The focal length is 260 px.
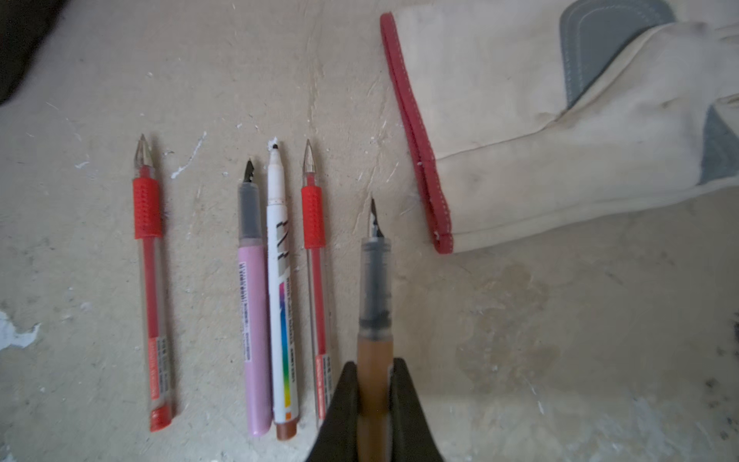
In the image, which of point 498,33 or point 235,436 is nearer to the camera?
point 235,436

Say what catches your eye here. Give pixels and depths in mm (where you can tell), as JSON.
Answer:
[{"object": "brown uncapped plastic pen", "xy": [373, 280]}, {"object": "cream leather glove", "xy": [520, 139], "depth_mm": 131}]

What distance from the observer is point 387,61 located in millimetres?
152

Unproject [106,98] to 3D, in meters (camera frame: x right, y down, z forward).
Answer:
(-0.154, -0.072, 0.152)

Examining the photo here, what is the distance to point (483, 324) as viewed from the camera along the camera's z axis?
12.8 centimetres

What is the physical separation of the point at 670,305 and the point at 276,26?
0.256 m

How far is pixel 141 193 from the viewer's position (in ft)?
0.433

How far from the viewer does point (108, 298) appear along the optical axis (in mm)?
133

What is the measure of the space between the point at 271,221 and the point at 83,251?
0.344ft

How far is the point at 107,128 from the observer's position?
0.149 metres

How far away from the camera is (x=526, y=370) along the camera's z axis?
12.4 centimetres

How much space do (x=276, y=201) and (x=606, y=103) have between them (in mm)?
171

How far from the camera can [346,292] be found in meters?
0.131

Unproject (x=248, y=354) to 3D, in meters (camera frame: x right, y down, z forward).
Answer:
(-0.055, 0.053, 0.118)

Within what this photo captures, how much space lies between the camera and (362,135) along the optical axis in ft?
0.476

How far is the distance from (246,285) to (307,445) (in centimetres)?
7.8
